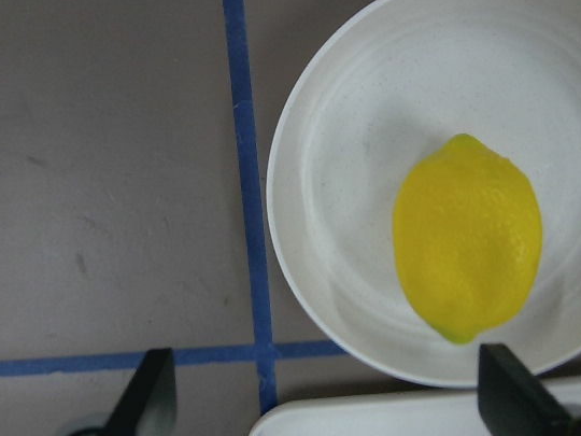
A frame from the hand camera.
Operator: please estimate depth for the plate located at (507,56)
I need it in centimetres. Tell me briefly.
Robot: Maybe 24.4 cm.
Operator: lateral delta fingertips to the plate located at (507,56)
I need it in centimetres. Answer in a sentence.
Robot: It comes to 9.5 cm to the right.
Operator: I'd like to know the vertical offset, gripper frame, from my fingers' line to the plate located at (507,56). I need it in centimetres. Tell me briefly.
Robot: 10.7 cm up relative to the gripper axis.
